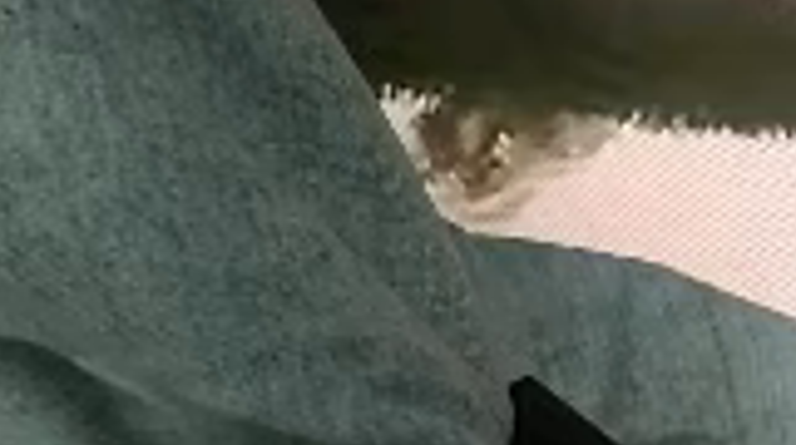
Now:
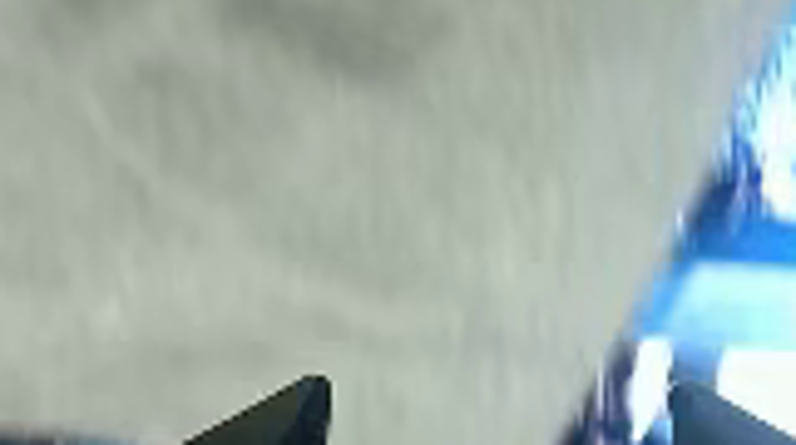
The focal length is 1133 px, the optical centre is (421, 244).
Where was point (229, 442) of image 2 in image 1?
on the gripper
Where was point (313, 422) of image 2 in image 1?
on the gripper
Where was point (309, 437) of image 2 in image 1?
on the gripper
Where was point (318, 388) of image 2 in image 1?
on the gripper
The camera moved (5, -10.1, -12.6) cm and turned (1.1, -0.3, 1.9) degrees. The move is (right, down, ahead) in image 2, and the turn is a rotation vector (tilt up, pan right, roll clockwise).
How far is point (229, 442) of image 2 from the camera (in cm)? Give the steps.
Same point in image 1: it moves with the camera, so can't triangulate
Depth ≈ 13.8 cm
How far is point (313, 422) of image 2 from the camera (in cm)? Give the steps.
Same point in image 1: it moves with the camera, so can't triangulate
Depth ≈ 15.5 cm
